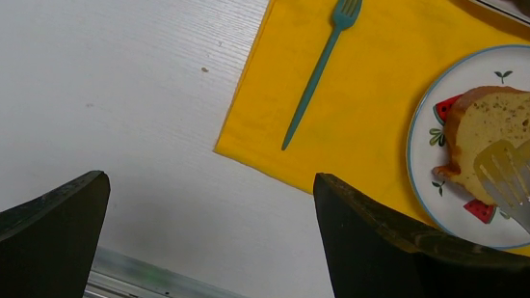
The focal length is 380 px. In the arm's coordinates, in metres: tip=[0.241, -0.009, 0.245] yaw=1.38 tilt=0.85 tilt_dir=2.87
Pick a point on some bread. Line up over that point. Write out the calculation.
Bread: pixel (488, 115)
Spot straight below the gripper: (200, 145)
Error right in the image ≈ 0.274 m
Error up in the image ≈ 0.031 m
Image right, in the arm's axes = (cos(yaw), sin(yaw)) = (cos(1.38), sin(1.38)) = (0.190, 0.982)
Image up, in the arm's axes = (-sin(yaw), cos(yaw)) = (-0.982, 0.190)
Move = error right × image right + error up × image up = 0.274 × (0.190, 0.982) + 0.031 × (-0.982, 0.190) = (0.022, 0.275) m
Target = tip + move = (0.241, -0.009) + (0.022, 0.275) = (0.263, 0.266) m
Length of the move = √(0.022² + 0.275²) = 0.276 m
Lined up already (within 0.02 m)? 0.276 ≥ 0.02, so no
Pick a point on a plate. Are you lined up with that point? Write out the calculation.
Plate: pixel (510, 65)
Spot straight below the gripper: (200, 145)
Error right in the image ≈ 0.311 m
Error up in the image ≈ 0.081 m
Image right, in the arm's axes = (cos(yaw), sin(yaw)) = (cos(1.38), sin(1.38)) = (0.190, 0.982)
Image up, in the arm's axes = (-sin(yaw), cos(yaw)) = (-0.982, 0.190)
Move = error right × image right + error up × image up = 0.311 × (0.190, 0.982) + 0.081 × (-0.982, 0.190) = (-0.020, 0.321) m
Target = tip + move = (0.241, -0.009) + (-0.020, 0.321) = (0.221, 0.312) m
Length of the move = √((-0.020)² + 0.321²) = 0.322 m
Lined up (within 0.02 m)? 0.322 ≥ 0.02, so no
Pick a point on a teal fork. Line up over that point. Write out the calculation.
Teal fork: pixel (347, 10)
Spot straight below the gripper: (200, 145)
Error right in the image ≈ 0.142 m
Error up in the image ≈ 0.132 m
Image right, in the arm's axes = (cos(yaw), sin(yaw)) = (cos(1.38), sin(1.38)) = (0.190, 0.982)
Image up, in the arm's axes = (-sin(yaw), cos(yaw)) = (-0.982, 0.190)
Move = error right × image right + error up × image up = 0.142 × (0.190, 0.982) + 0.132 × (-0.982, 0.190) = (-0.103, 0.165) m
Target = tip + move = (0.241, -0.009) + (-0.103, 0.165) = (0.138, 0.156) m
Length of the move = √((-0.103)² + 0.165²) = 0.195 m
Lined up already (within 0.02 m)? 0.195 ≥ 0.02, so no
